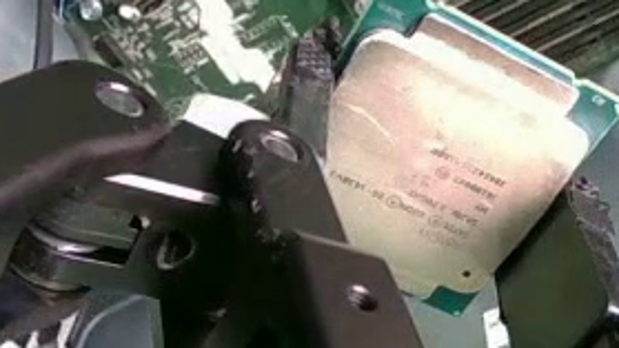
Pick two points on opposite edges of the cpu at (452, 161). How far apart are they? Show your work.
Physical span ≈ 4.1 cm
Edges: (332, 95), (544, 212)
Apparent span = √((544 − 332)² + (212 − 95)²) = 242 px
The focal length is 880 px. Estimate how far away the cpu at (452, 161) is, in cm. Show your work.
Depth = focal length × physical span / apparent span = 880 × 4.1 / 242 = 14.9 cm
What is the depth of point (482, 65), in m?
0.142
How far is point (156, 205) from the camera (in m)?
0.108
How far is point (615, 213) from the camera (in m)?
0.265
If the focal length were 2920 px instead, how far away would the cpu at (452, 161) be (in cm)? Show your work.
Depth = focal length × physical span / apparent span = 2920 × 4.1 / 242 = 49.5 cm
